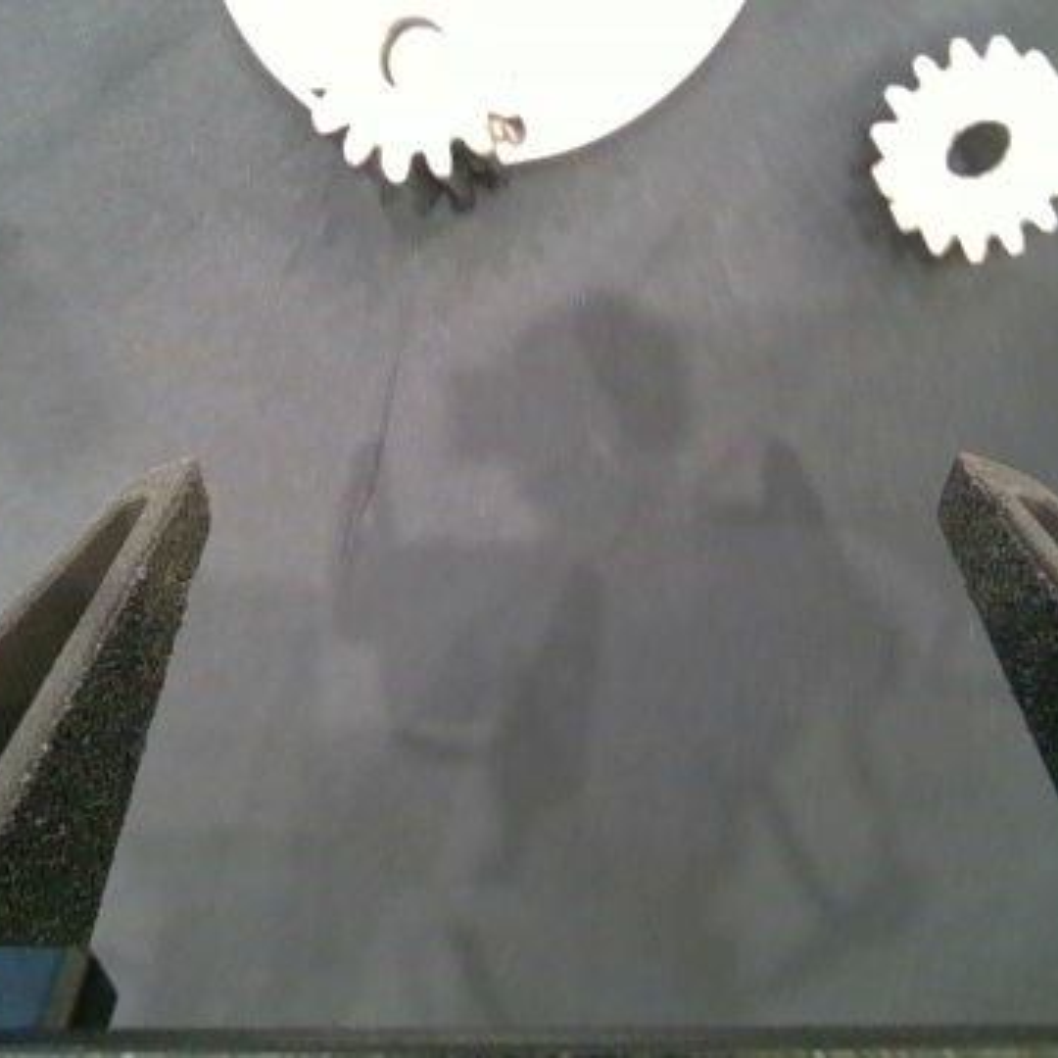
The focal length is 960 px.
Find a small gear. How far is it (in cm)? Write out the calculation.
Position in the image: (985, 145)
Endpoints: (920, 61), (1028, 222)
Apparent size = √((1028 − 920)² + (222 − 61)²) = 194 px
Real size ≈ 4.1 cm
Depth = focal length × real size ÷ apparent size = 960 × 4.1 ÷ 194 = 20.3 cm
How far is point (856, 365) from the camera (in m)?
0.232
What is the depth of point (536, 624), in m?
0.254
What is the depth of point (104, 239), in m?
0.253
